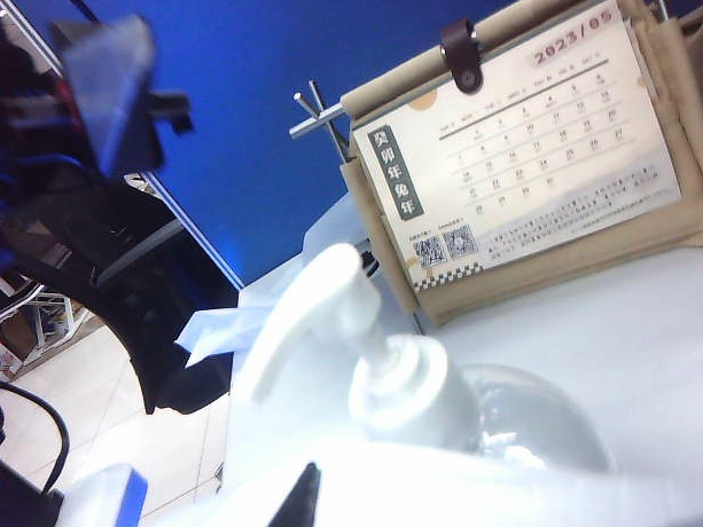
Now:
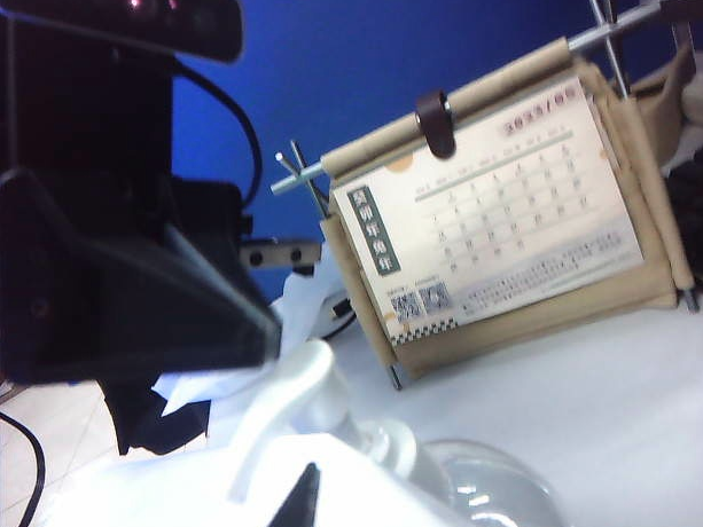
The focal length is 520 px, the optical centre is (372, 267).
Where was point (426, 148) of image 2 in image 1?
[451, 83]
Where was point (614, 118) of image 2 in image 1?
[652, 43]
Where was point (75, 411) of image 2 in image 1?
[103, 375]
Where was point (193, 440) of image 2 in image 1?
[216, 400]
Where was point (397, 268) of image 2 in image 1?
[420, 211]
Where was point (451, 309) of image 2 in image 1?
[476, 253]
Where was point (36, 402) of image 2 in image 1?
[63, 367]
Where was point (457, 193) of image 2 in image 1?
[483, 129]
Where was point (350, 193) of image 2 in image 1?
[371, 133]
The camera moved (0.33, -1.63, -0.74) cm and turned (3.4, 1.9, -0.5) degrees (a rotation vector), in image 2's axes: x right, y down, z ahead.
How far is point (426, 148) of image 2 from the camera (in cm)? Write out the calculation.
In image 1: (451, 83)
Lens distortion: small
With the camera's turn undone = (451, 83) rotated by (-3.4, -1.9, 0.5) degrees = (434, 118)
Disparity in y = 118 - 148 = -30 px
Pixels from centre = 118 - 267 = -149 px
Depth = (focal length * move down - pixels from centre * move ahead) / disparity = (520 * (-1.63) - (-149) * (-0.74)) / (-30) = (-847.6 - 110.26) / (-30) = -957.86 / (-30) = 31.9 cm
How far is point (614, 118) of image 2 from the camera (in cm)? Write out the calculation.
In image 1: (652, 43)
Lens distortion: small
With the camera's turn undone = (652, 43) rotated by (-3.4, -1.9, 0.5) degrees = (626, 84)
Disparity in y = 84 - 118 = -34 px
Pixels from centre = 84 - 267 = -183 px
Depth = (focal length * move down - pixels from centre * move ahead) / disparity = (520 * (-1.63) - (-183) * (-0.74)) / (-34) = (-847.6 - 135.42) / (-34) = -983.02 / (-34) = 28.9 cm
